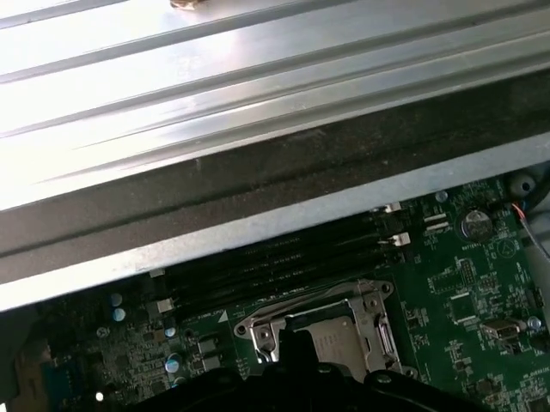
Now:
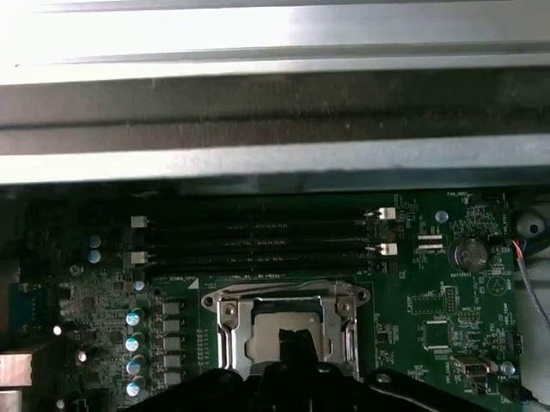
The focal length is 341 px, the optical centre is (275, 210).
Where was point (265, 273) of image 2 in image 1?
[289, 289]
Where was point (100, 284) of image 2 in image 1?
[130, 339]
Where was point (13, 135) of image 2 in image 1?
[74, 243]
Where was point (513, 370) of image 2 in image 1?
[539, 323]
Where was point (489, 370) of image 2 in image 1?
[519, 329]
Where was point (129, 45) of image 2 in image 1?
[101, 97]
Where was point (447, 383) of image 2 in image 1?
[483, 350]
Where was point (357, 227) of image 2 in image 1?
[366, 224]
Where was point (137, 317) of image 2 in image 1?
[175, 363]
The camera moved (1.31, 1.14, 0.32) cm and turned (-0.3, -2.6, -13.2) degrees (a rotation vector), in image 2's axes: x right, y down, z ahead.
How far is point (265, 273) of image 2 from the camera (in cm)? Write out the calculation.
Match in image 1: (289, 289)
Lens distortion: small
Without the rotation = (289, 289) rotated by (0.3, 2.6, 13.2) degrees = (286, 290)
Parallax in x = 286 - 265 = 21 px
Pixels from centre = 286 - 275 = 11 px
Depth = (focal length * move right - pixels from centre * move ahead) / parallax = (341 * 1.31 - 11 * 0.32) / 21 = (446.71 - 3.52) / 21 = 443.19 / 21 = 21.1 cm
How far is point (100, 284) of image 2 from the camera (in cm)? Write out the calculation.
Match in image 1: (130, 339)
Lens distortion: small
Without the rotation = (130, 339) rotated by (0.3, 2.6, 13.2) degrees = (123, 301)
Parallax in x = 123 - 100 = 23 px
Pixels from centre = 123 - 275 = -152 px
Depth = (focal length * move right - pixels from centre * move ahead) / parallax = (341 * 1.31 - (-152) * 0.32) / 23 = (446.71 - (-48.64)) / 23 = 495.35 / 23 = 21.5 cm
